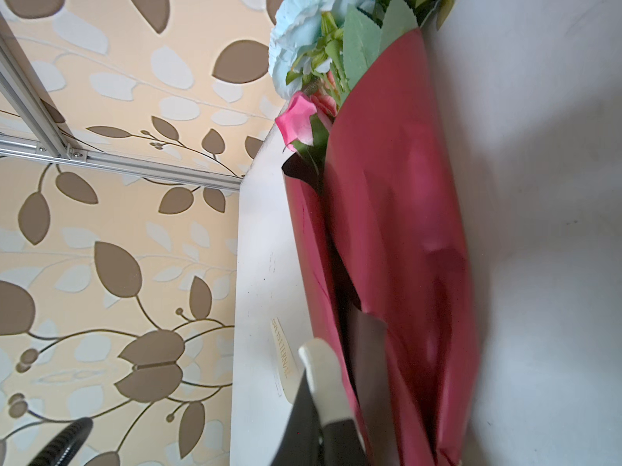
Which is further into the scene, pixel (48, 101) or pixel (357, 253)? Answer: pixel (48, 101)
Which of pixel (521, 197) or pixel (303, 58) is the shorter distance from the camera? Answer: pixel (521, 197)
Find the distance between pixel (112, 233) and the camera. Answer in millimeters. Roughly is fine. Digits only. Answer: 687
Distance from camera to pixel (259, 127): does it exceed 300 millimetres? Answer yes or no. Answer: Yes
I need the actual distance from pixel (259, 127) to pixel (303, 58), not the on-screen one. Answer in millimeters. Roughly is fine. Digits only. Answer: 393
